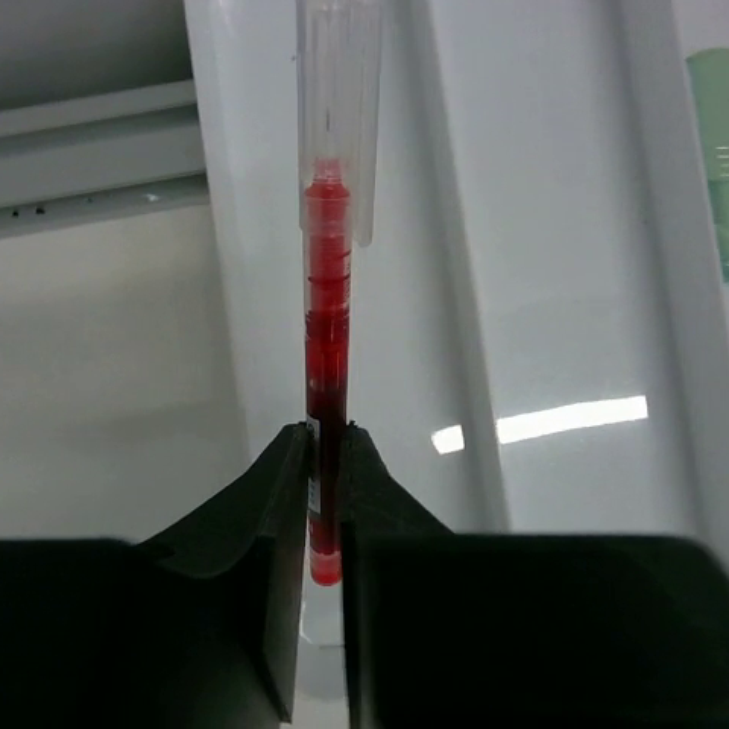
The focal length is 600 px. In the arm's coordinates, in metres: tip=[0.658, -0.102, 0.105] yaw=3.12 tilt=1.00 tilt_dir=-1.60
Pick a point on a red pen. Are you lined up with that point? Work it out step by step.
Red pen: pixel (337, 31)
Where the gripper would land, going straight down: (321, 439)
Gap right in the image ≈ 0.004 m
Gap up in the image ≈ 0.121 m
Image right, in the arm's axes = (cos(yaw), sin(yaw)) = (cos(3.12), sin(3.12)) = (-1.000, 0.022)
Image up, in the arm's axes = (-sin(yaw), cos(yaw)) = (-0.022, -1.000)
Move = gap right * image right + gap up * image up = 0.004 * (-1.000, 0.022) + 0.121 * (-0.022, -1.000) = (-0.007, -0.121) m
Target = tip + move = (0.658, -0.102) + (-0.007, -0.121) = (0.651, -0.223) m
Distance to move = sqrt((-0.007)^2 + (-0.121)^2) = 0.121 m
Lined up (within 0.02 m)? 0.121 >= 0.02, so no
